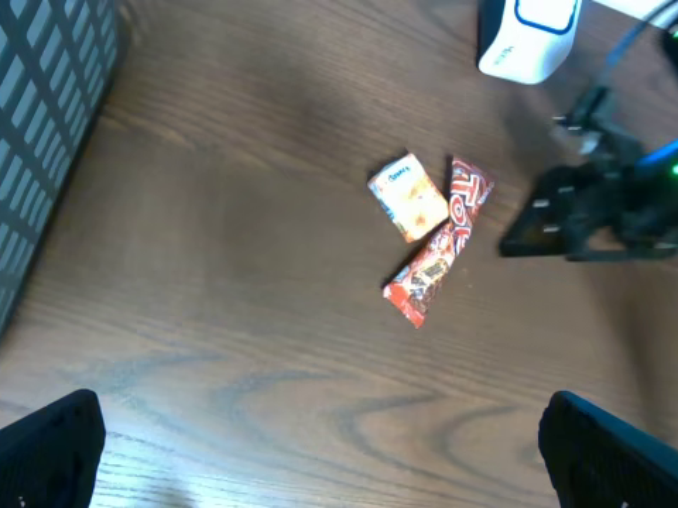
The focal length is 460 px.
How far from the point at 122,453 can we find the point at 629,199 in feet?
1.424

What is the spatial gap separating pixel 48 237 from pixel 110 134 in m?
0.107

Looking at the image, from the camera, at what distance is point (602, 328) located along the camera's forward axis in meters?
0.519

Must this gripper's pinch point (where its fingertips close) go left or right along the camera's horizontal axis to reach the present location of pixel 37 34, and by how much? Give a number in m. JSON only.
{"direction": "left", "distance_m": 0.150}

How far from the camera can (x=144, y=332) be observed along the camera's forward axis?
0.386 meters

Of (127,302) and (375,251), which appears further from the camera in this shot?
(375,251)

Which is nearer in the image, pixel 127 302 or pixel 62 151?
pixel 62 151

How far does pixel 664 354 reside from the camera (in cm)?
53.6

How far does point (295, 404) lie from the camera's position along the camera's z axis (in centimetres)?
41.0

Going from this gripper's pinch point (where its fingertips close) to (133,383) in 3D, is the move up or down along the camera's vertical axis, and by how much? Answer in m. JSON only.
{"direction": "down", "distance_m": 0.074}

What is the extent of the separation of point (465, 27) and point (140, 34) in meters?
0.363

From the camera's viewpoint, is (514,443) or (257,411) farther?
(514,443)

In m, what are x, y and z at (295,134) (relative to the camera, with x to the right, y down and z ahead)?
(-0.043, -0.120, 0.458)

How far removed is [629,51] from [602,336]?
1.255 feet

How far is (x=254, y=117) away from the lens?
0.450 meters

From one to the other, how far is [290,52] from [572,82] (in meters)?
0.355

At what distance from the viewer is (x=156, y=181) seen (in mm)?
411

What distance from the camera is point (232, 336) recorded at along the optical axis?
40.5cm

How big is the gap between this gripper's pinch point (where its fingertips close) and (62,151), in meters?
0.320

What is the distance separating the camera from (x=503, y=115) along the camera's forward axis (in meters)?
0.536

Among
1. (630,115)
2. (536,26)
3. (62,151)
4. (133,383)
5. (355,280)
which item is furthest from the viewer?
(630,115)

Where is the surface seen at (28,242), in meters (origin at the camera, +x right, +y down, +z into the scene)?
(-0.223, -0.009, 0.319)

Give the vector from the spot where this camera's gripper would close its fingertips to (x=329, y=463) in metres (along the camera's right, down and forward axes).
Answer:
(-0.004, 0.154, 0.314)

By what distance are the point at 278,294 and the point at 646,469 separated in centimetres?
37.0

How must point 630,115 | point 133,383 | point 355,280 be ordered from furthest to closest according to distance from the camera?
point 630,115
point 355,280
point 133,383

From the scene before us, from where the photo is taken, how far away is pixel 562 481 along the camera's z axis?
8.9 cm

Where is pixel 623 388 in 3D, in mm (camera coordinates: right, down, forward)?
(312, 148, 512)
